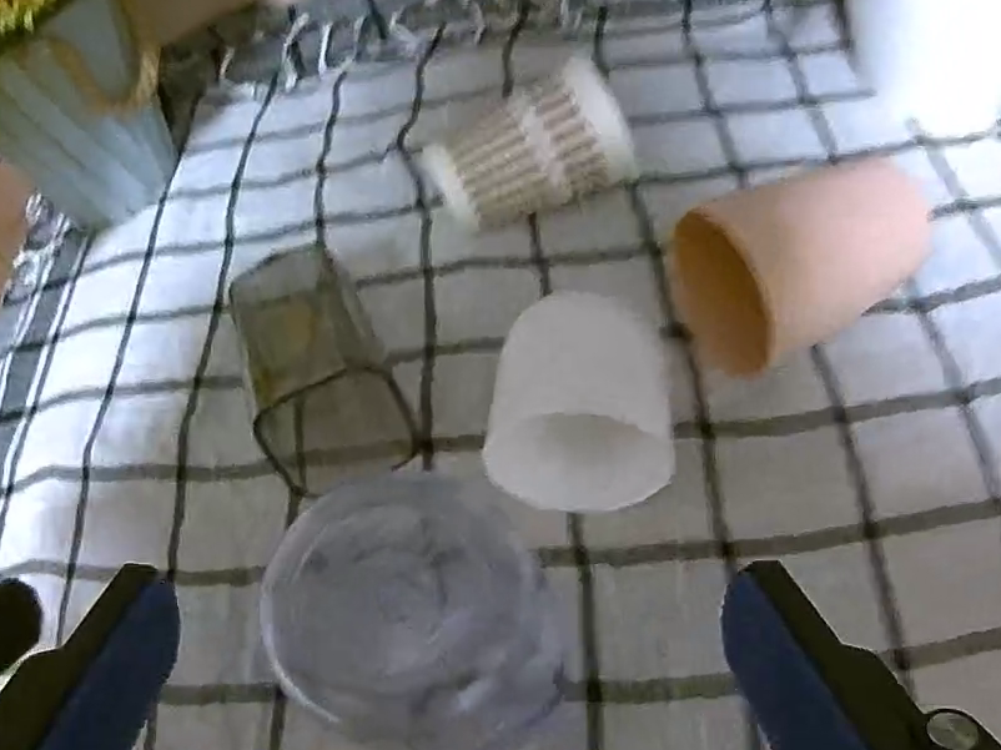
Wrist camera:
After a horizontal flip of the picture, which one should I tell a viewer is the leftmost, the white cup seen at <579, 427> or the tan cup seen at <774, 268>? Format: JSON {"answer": "the tan cup"}
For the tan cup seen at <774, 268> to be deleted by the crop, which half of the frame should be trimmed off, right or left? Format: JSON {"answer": "right"}
